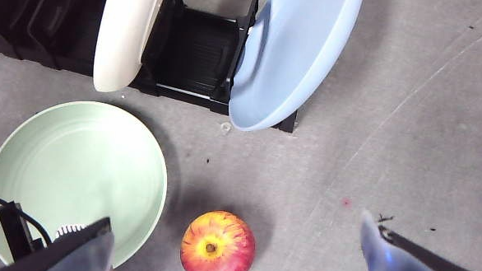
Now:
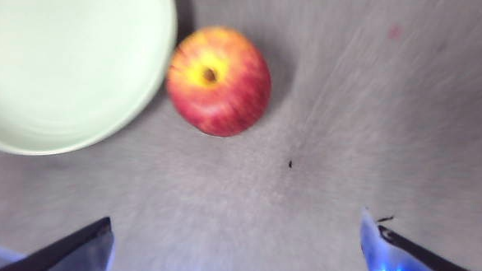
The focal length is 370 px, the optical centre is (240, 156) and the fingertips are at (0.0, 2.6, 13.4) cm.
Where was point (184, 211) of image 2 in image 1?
out of view
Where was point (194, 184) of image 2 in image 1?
out of view
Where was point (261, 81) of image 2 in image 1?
[248, 254]
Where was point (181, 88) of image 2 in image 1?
[191, 258]
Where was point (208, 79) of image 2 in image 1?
[210, 251]
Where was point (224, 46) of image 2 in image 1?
[222, 227]
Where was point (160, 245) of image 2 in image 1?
out of view
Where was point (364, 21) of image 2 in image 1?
[324, 194]
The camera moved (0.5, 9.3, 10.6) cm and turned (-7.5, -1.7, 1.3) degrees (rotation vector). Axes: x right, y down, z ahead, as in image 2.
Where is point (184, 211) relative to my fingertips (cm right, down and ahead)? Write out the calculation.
In image 1: out of view, so can't triangulate
Depth by eye ≈ 29.1 cm
Right of the camera = (x - centre x) × depth / focal length = (184 - 240) × 29.1 / 370 = -4.4 cm
Down from the camera = (y - centre y) × depth / focal length = (211 - 156) × 29.1 / 370 = 4.3 cm
Offset = (right, down, depth) - fingertips = (-4.4, 4.3, 29.1) - (0.0, 2.6, 13.4) = (-4.4, 1.7, 15.7) cm
If I closed now, would that point be between the fingertips? no
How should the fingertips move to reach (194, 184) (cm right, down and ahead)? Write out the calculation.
In image 1: out of view, so can't triangulate
Depth by eye ≈ 29.3 cm
Right of the camera = (x - centre x) × depth / focal length = (194 - 240) × 29.3 / 370 = -3.6 cm
Down from the camera = (y - centre y) × depth / focal length = (184 - 156) × 29.3 / 370 = 2.2 cm
Offset = (right, down, depth) - fingertips = (-3.6, 2.2, 29.3) - (0.0, 2.6, 13.4) = (-3.6, -0.4, 15.9) cm
If I closed now, would that point be between the fingertips? no
